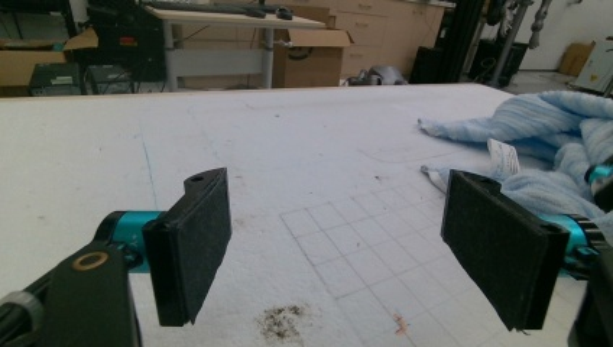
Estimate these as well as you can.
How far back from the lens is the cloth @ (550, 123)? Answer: The depth of the cloth @ (550, 123) is 12.4 in.
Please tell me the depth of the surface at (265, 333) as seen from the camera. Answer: From where the picture was taken, the surface at (265, 333) is about 5.4 in away.
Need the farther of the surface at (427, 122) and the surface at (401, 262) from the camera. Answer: In terms of distance to the camera, between the surface at (427, 122) and the surface at (401, 262) the larger belongs to the surface at (427, 122).
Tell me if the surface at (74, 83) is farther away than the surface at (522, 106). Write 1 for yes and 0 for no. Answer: 1
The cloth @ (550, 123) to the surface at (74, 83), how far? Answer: The surface at (74, 83) lies at a distance from the cloth @ (550, 123) of about 62.2 in.
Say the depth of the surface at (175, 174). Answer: The surface at (175, 174) is at a depth of 9.4 in.
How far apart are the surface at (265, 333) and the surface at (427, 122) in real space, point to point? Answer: The segment joining the surface at (265, 333) and the surface at (427, 122) has a length of 12.8 in.
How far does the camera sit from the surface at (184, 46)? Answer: The distance from the camera to the surface at (184, 46) is 73.7 in.
